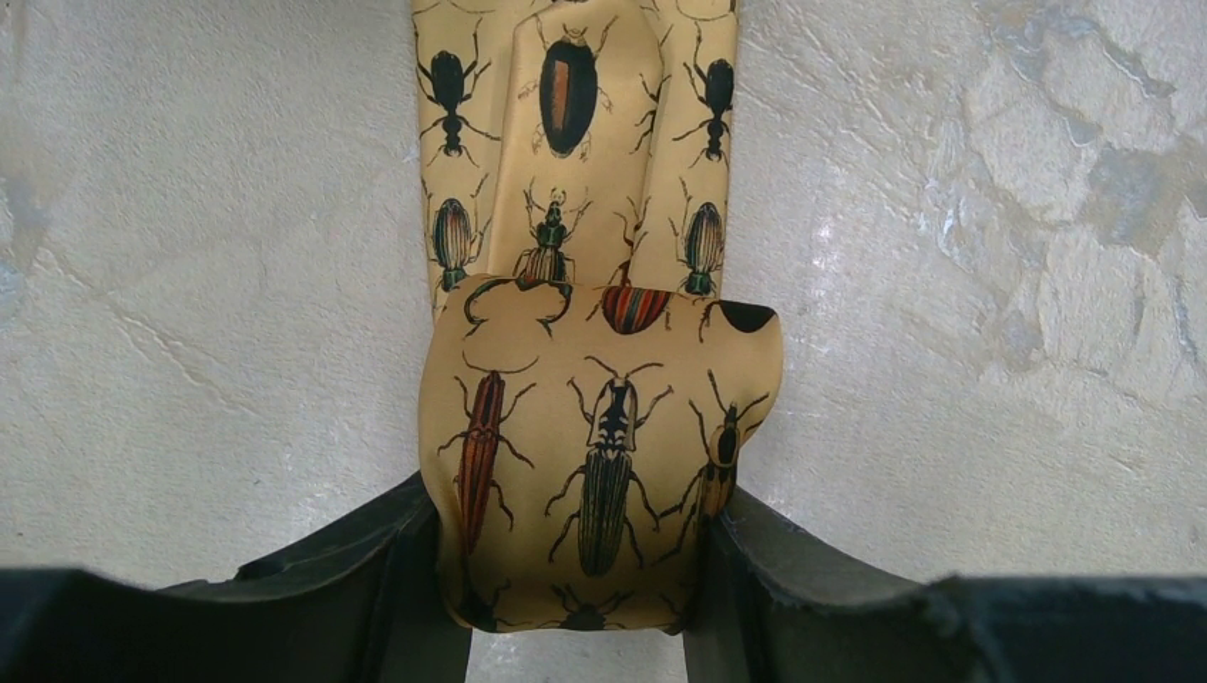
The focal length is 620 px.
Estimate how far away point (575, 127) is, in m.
0.136
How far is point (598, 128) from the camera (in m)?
0.137
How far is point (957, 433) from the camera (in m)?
0.159
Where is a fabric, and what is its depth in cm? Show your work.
Position in the image: (601, 373)
Endpoints: (436, 317), (773, 314)
Size in pixels = sqrt((773 - 436)^2 + (317 - 314)^2) = 337 px
Real size: about 5.8 cm
Distance from the camera = focal length * real size / size in pixels = 620 * 5.8 / 337 = 10.7 cm
